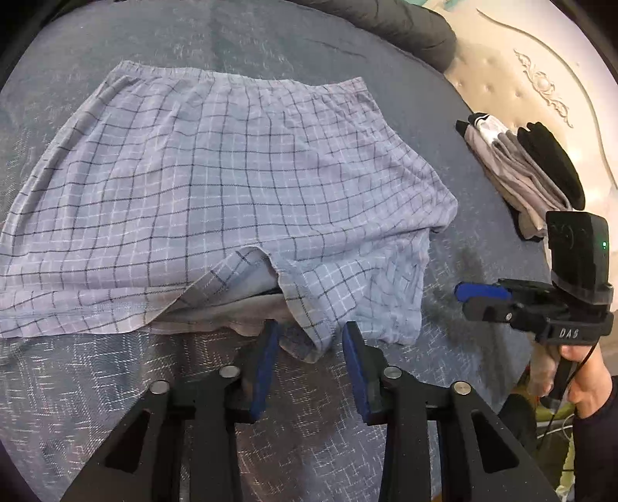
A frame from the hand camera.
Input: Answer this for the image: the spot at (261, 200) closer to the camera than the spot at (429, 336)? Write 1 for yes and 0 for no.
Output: 1
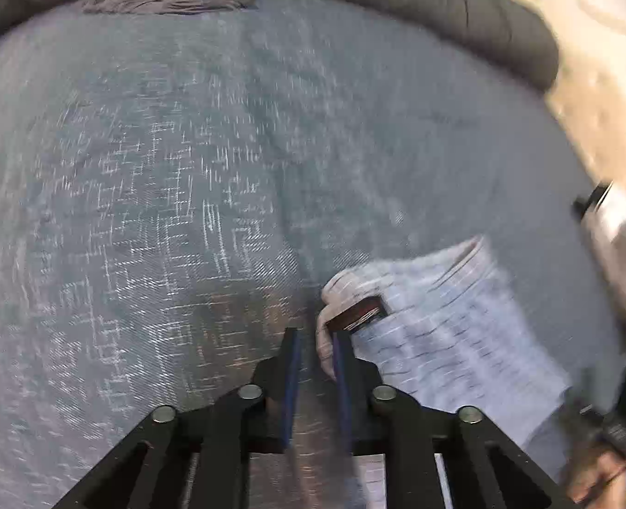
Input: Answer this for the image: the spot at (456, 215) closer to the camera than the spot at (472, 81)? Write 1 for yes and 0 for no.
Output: 1
